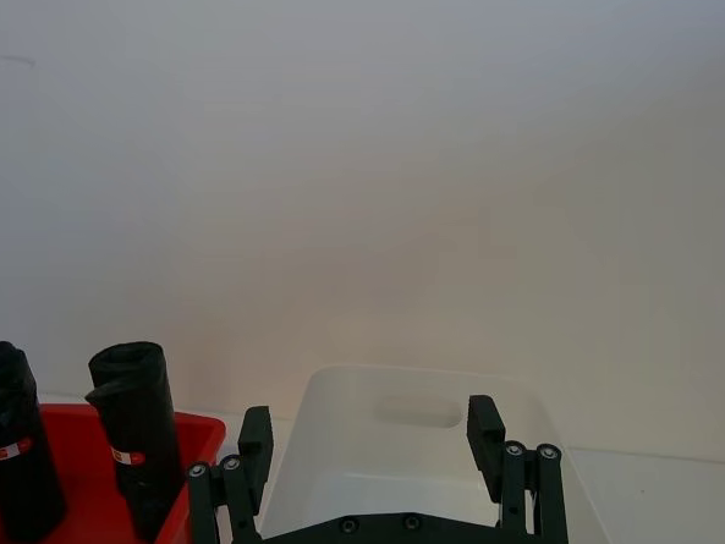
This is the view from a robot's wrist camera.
distance camera the surface at 488,465 Approximately 14.3 cm
In terms of distance to the camera, which is greater: the surface at 290,109 or the surface at 84,373? The surface at 84,373
If you measured straight from the surface at 84,373 to the surface at 126,1 with a ruler, what would you get? Approximately 37.8 cm
What is the depth value of the surface at 29,538? Approximately 36.7 cm
What distance separates the surface at 294,10 from the surface at 488,465? Approximately 35.7 cm
